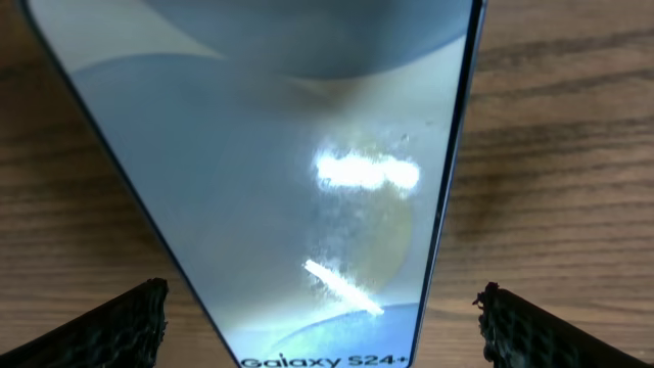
**Tell me how far into the scene the spot at column 84, row 255 sits, measured from the camera.
[1] 4.1 inches
[2] 7.8 inches
[3] 2.1 inches
[4] 1.1 inches**
1

**In this picture, how far from the camera is the spot at column 635, row 212?
[1] 3.6 inches
[2] 5.3 inches
[3] 7.9 inches**
1

**Does the camera see the spot at column 575, row 26 from a shorter distance than the spot at column 84, row 209?
[1] Yes
[2] No**
1

**How far away does the spot at column 452, row 244 sit from the point where this was shot?
[1] 2.1 inches
[2] 1.1 inches
[3] 0.6 inches
[4] 3.9 inches**
4

